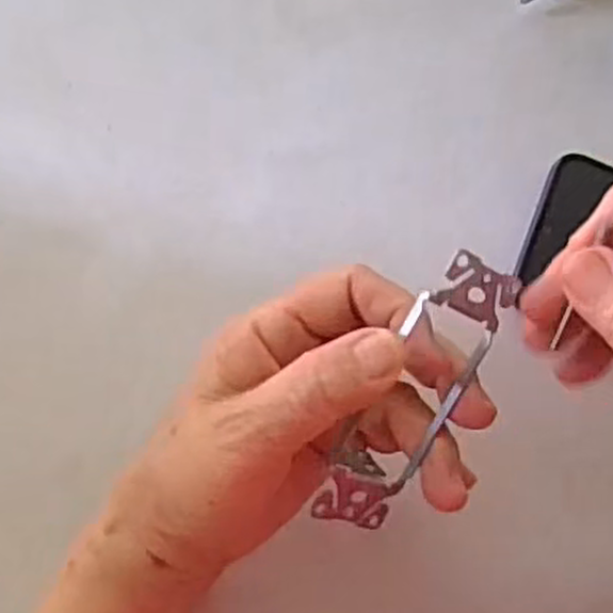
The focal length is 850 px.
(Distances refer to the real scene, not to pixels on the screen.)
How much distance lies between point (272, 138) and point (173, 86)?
0.05 m

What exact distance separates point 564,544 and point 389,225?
0.550 ft

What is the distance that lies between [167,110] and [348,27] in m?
0.09

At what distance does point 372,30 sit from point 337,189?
7.8cm

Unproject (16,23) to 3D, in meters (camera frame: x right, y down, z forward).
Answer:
(-0.126, -0.124, 0.417)

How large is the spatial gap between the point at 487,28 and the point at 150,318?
208 millimetres

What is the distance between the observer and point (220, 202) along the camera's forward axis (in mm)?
402

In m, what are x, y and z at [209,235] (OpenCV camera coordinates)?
(-0.042, -0.031, 0.399)

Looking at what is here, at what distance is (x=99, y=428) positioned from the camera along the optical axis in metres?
0.39

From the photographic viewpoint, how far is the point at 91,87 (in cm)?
41.3

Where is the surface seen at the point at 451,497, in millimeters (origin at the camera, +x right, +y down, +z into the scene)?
(53, 70, 299)

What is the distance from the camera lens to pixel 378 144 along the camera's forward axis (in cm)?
40.5

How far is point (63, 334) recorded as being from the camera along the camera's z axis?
39.8cm

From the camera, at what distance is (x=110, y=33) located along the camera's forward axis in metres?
0.42

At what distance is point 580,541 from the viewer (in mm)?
369

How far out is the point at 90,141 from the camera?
0.41 metres

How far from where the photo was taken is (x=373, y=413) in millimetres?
326

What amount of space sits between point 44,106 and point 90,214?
0.174 feet
